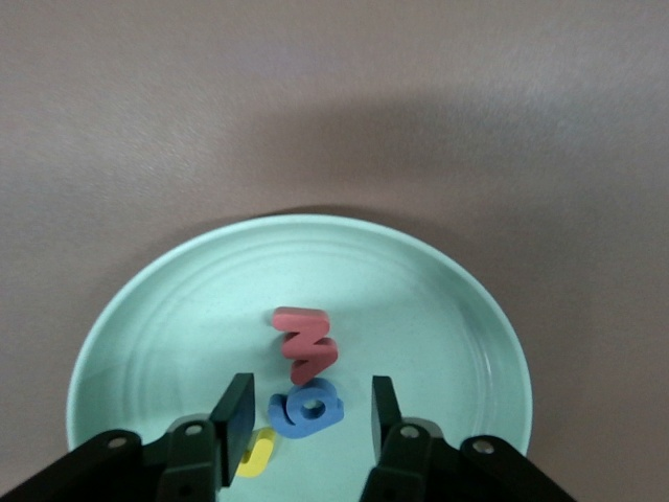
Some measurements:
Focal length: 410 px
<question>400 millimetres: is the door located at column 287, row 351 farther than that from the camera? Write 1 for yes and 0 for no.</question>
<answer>no door visible</answer>
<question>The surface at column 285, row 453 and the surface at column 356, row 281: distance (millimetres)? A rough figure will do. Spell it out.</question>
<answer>ninety-seven millimetres</answer>
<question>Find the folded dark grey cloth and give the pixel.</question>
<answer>no folded dark grey cloth in this image</answer>
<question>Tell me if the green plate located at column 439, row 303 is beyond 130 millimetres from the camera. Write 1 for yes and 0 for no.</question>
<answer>1</answer>
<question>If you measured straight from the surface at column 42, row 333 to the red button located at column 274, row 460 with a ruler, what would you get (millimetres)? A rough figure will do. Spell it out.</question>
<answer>not in frame</answer>
